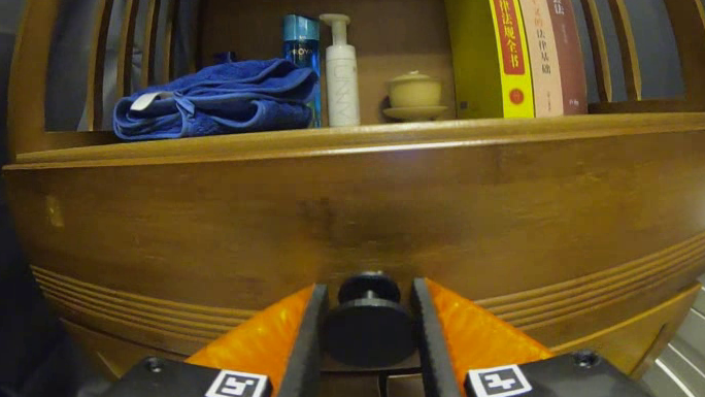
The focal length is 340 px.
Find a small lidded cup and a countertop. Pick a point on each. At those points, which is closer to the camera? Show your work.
Small lidded cup: at (414, 93), depth ≈ 43.0 cm
Countertop: at (372, 134), depth ≈ 15.5 cm
Compare the depths: 15.5 < 43.0
Closer to the camera: countertop
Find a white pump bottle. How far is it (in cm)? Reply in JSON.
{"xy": [341, 75], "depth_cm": 46.1}
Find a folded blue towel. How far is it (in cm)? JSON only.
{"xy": [217, 99], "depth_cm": 23.8}
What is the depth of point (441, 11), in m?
0.499
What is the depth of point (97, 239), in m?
0.147
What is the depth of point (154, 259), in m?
0.150
